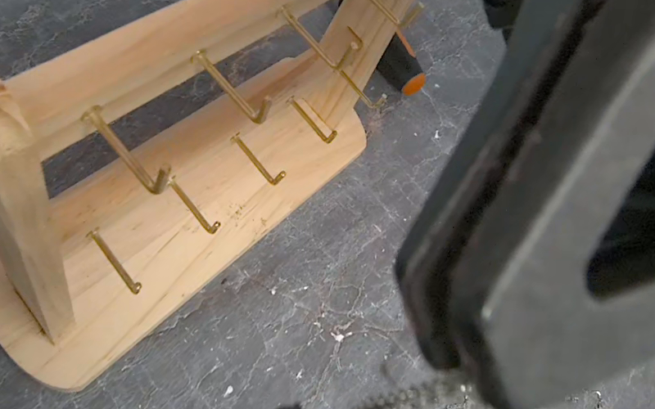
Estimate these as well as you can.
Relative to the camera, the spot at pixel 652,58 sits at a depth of 6 centimeters.
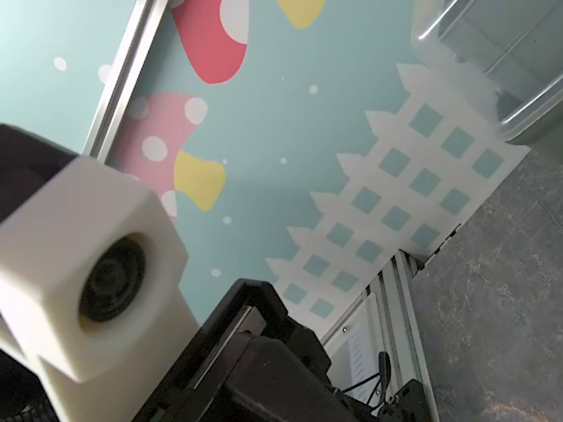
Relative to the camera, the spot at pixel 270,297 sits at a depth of 18 centimeters.
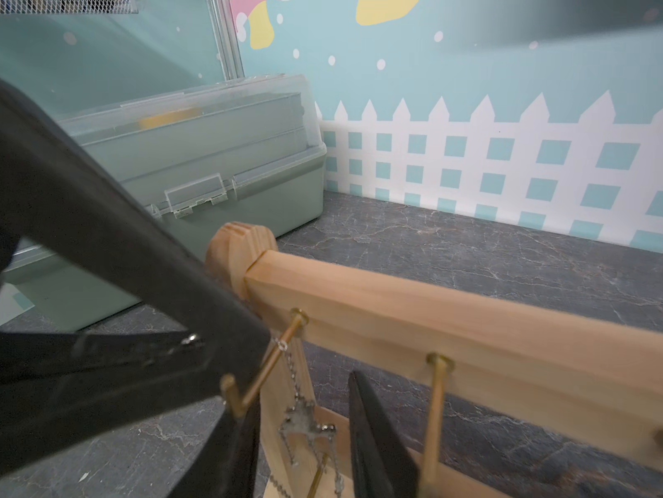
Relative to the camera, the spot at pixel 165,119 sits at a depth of 31 centimeters.
